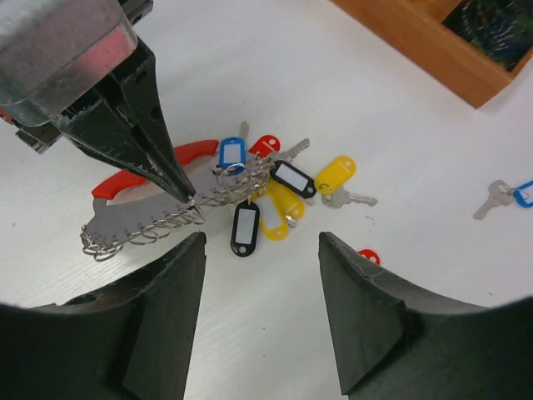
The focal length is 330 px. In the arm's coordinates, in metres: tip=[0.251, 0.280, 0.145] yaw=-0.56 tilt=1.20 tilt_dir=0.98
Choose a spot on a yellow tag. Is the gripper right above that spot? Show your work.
Yellow tag: pixel (272, 224)
Spot straight below the gripper: (249, 268)
Gap right in the picture ≈ 0.019 m
Gap up in the picture ≈ 0.039 m
Picture right, in the arm's axes = (cos(yaw), sin(yaw)) = (cos(-0.56), sin(-0.56)) = (0.847, -0.531)
Picture up, in the arm's axes = (-sin(yaw), cos(yaw)) = (0.531, 0.847)
Move = gap right × picture right + gap up × picture up = 0.019 × (0.847, -0.531) + 0.039 × (0.531, 0.847) = (0.037, 0.023) m
Target = tip + move = (0.251, 0.280) + (0.037, 0.023) = (0.288, 0.303) m
Distance to move = √(0.037² + 0.023²) = 0.044 m
Lined up (within 0.02 m)? 0.044 ≥ 0.02, so no
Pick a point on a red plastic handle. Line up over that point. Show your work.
Red plastic handle: pixel (189, 152)
Spot straight below the gripper: (249, 268)
Gap right in the picture ≈ -0.056 m
Gap up in the picture ≈ 0.099 m
Picture right, in the arm's axes = (cos(yaw), sin(yaw)) = (cos(-0.56), sin(-0.56)) = (0.847, -0.531)
Picture up, in the arm's axes = (-sin(yaw), cos(yaw)) = (0.531, 0.847)
Move = gap right × picture right + gap up × picture up = -0.056 × (0.847, -0.531) + 0.099 × (0.531, 0.847) = (0.005, 0.114) m
Target = tip + move = (0.251, 0.280) + (0.005, 0.114) = (0.256, 0.394) m
Distance to move = √(0.005² + 0.114²) = 0.114 m
Lined up already (within 0.02 m)? 0.114 ≥ 0.02, so no
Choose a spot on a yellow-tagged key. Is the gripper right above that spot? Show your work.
Yellow-tagged key: pixel (339, 171)
Spot straight below the gripper: (249, 268)
Gap right in the picture ≈ 0.083 m
Gap up in the picture ≈ 0.091 m
Picture right, in the arm's axes = (cos(yaw), sin(yaw)) = (cos(-0.56), sin(-0.56)) = (0.847, -0.531)
Picture up, in the arm's axes = (-sin(yaw), cos(yaw)) = (0.531, 0.847)
Move = gap right × picture right + gap up × picture up = 0.083 × (0.847, -0.531) + 0.091 × (0.531, 0.847) = (0.119, 0.033) m
Target = tip + move = (0.251, 0.280) + (0.119, 0.033) = (0.370, 0.313) m
Distance to move = √(0.119² + 0.033²) = 0.123 m
Lined up (within 0.02 m)? 0.123 ≥ 0.02, so no
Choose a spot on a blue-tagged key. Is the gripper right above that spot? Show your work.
Blue-tagged key: pixel (522, 193)
Spot straight below the gripper: (249, 268)
Gap right in the picture ≈ 0.266 m
Gap up in the picture ≈ 0.073 m
Picture right, in the arm's axes = (cos(yaw), sin(yaw)) = (cos(-0.56), sin(-0.56)) = (0.847, -0.531)
Picture up, in the arm's axes = (-sin(yaw), cos(yaw)) = (0.531, 0.847)
Move = gap right × picture right + gap up × picture up = 0.266 × (0.847, -0.531) + 0.073 × (0.531, 0.847) = (0.264, -0.079) m
Target = tip + move = (0.251, 0.280) + (0.264, -0.079) = (0.515, 0.201) m
Distance to move = √(0.264² + (-0.079)²) = 0.276 m
Lined up (within 0.02 m)? 0.276 ≥ 0.02, so no
